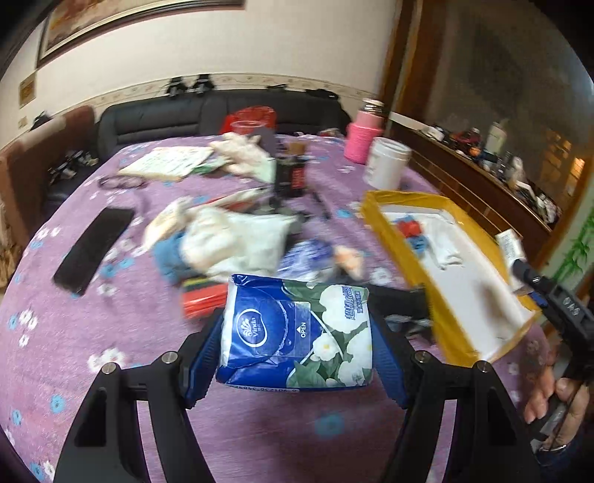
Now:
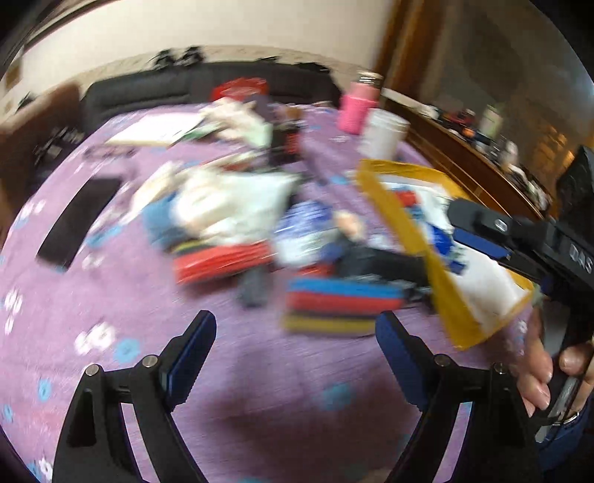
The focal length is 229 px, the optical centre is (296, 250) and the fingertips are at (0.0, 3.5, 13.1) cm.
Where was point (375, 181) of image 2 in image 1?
[379, 212]
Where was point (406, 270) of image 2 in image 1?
[402, 305]
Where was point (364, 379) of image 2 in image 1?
[359, 409]
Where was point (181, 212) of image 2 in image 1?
[189, 250]
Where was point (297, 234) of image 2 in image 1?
[297, 273]
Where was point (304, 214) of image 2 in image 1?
[305, 253]
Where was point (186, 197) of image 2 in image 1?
[194, 235]
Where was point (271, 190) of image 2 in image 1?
[271, 230]
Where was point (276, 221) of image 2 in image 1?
[277, 261]
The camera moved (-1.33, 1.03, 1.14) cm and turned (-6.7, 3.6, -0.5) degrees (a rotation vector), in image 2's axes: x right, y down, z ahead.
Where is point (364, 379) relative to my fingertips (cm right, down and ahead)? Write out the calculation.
In image 1: (359, 409)
Lens distortion: too large to triangulate
Depth: about 16.2 cm
Right of the camera: about 5.7 cm
Down from the camera: about 10.7 cm
From the fingertips = (right, down, depth) - fingertips = (5.7, 10.7, 16.2) - (0.0, 3.5, 13.1) = (5.7, 7.2, 3.1) cm
Is that point where the fingertips would close? no
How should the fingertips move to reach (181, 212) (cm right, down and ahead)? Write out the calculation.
In image 1: (189, 250)
Lens distortion: too large to triangulate
Depth: about 18.1 cm
Right of the camera: about -10.1 cm
Down from the camera: about -3.3 cm
From the fingertips = (right, down, depth) - fingertips = (-10.1, -3.3, 18.1) - (0.0, 3.5, 13.1) = (-10.1, -6.8, 5.0) cm
Is that point where the fingertips would close? no
